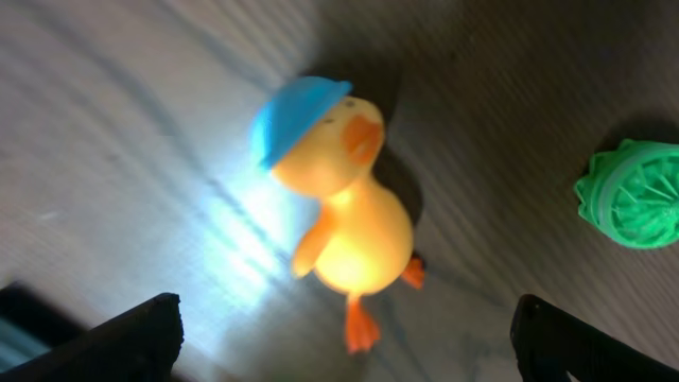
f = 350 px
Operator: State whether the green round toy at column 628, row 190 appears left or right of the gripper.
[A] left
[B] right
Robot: [B] right
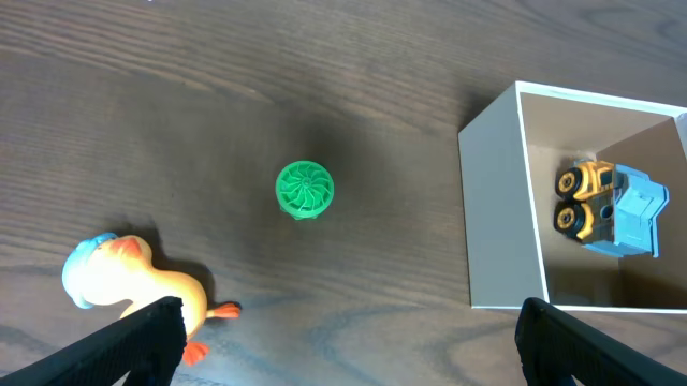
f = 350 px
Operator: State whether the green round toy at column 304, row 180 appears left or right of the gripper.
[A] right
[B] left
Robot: [B] left
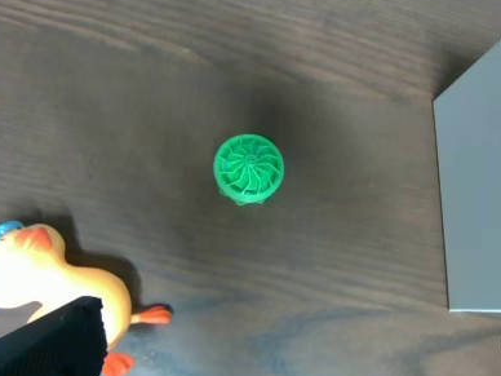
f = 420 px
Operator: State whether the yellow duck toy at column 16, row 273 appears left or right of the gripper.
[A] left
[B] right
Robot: [A] left
